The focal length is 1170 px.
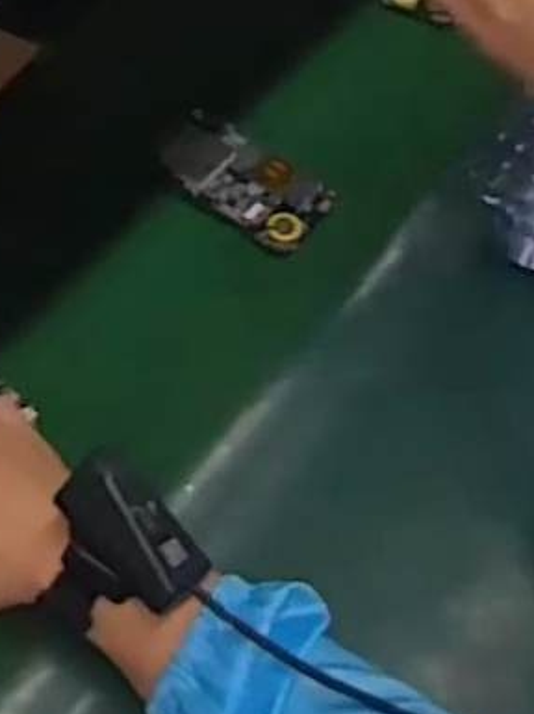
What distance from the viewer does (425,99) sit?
2.519ft

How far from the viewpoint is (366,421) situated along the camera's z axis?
0.673m

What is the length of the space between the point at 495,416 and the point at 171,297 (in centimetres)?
20.6

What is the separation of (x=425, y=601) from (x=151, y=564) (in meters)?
0.201

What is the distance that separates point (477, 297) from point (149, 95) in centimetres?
35.5

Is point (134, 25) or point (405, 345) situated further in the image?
point (134, 25)

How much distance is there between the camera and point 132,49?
913mm

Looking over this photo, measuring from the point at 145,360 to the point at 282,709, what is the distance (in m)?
0.255

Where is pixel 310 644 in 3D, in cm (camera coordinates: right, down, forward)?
(1.9, 12.6, 52.1)

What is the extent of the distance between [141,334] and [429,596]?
0.224 metres

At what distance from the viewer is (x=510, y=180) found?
2.372 ft

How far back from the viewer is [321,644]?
530 mm

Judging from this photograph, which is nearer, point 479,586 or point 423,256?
point 479,586

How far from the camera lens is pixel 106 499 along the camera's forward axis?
499mm

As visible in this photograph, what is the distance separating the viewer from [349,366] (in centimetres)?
68.1

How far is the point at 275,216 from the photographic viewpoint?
74.4 centimetres

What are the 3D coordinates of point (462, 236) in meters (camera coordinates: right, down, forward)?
(0.121, -0.075, 0.732)

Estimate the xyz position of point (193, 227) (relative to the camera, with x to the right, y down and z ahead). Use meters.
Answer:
(-0.046, -0.082, 0.739)

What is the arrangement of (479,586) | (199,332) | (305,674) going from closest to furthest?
(305,674) < (479,586) < (199,332)

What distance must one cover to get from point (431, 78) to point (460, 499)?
282mm

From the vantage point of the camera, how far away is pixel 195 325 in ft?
2.361

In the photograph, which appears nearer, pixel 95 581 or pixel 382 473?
pixel 95 581

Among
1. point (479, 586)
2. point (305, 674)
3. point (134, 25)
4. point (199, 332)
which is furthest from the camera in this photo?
point (134, 25)
